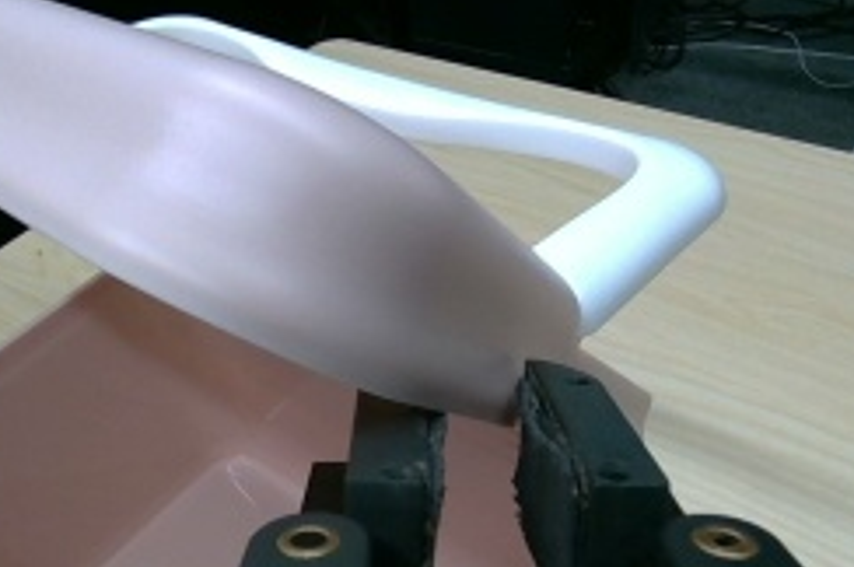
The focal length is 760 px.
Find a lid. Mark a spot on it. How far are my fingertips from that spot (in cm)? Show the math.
Where the fingertips would meet: at (468, 418), depth ≈ 11.2 cm
Lid: at (194, 180), depth ≈ 7.6 cm
Forward = object depth - fingertip depth = 7.6 - 11.2 = -3.6 cm
Right of the fingertips ≈ -3.0 cm
Down from the fingertips ≈ -2.6 cm
Distance = sqrt(forward^2 + right^2 + down^2) = sqrt((-3.6)^2 + (-3.0)^2 + (-2.6)^2) = 5.4 cm
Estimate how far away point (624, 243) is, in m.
0.152
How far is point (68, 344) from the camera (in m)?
0.290
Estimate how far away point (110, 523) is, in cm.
34.3
